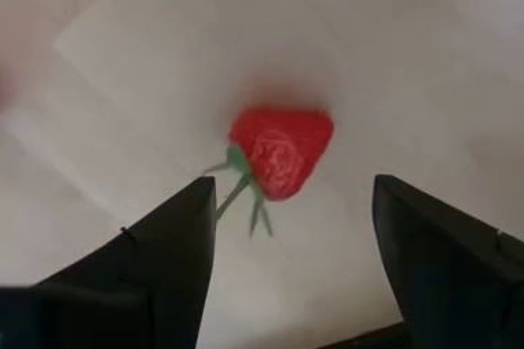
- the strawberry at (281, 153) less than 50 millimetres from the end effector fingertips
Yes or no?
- Yes
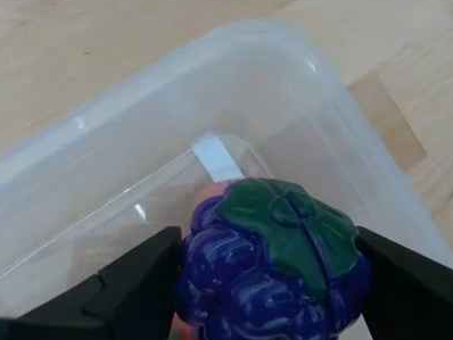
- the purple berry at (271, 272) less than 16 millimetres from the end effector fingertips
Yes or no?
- No
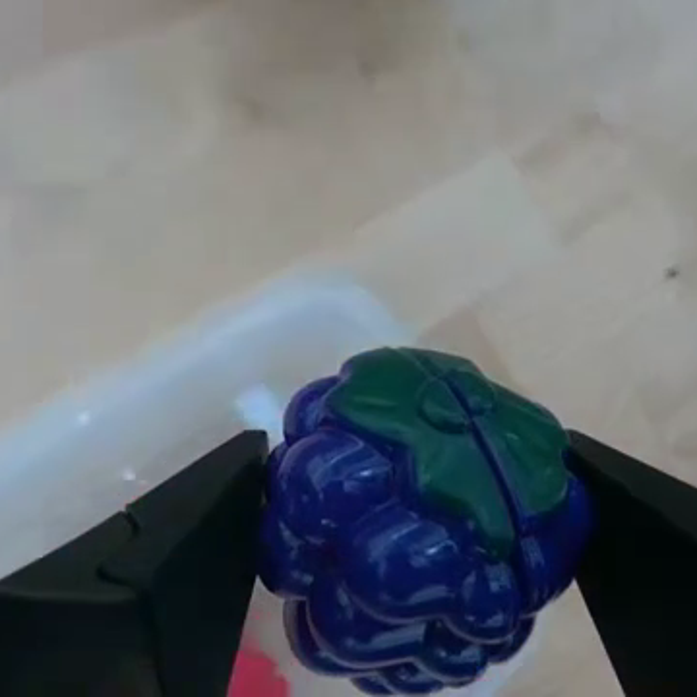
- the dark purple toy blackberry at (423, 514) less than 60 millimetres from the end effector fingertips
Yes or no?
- Yes
